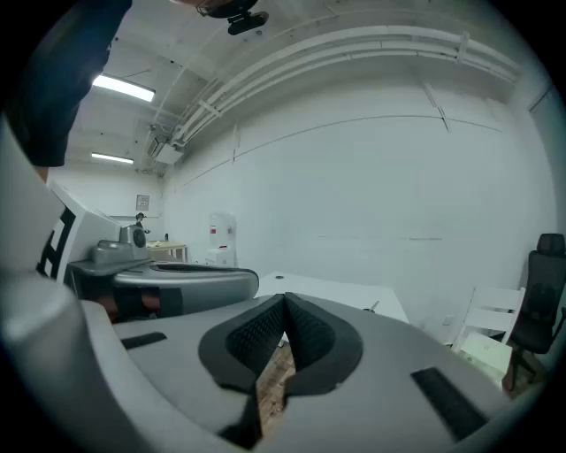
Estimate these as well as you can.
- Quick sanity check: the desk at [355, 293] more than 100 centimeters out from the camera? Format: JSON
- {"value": false}
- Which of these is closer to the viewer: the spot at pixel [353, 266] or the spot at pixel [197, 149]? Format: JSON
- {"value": "spot at pixel [353, 266]"}
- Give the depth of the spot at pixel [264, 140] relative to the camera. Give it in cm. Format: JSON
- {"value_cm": 146}
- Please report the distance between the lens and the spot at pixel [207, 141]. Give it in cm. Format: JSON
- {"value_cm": 221}
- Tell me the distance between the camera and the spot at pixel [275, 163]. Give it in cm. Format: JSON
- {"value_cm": 139}
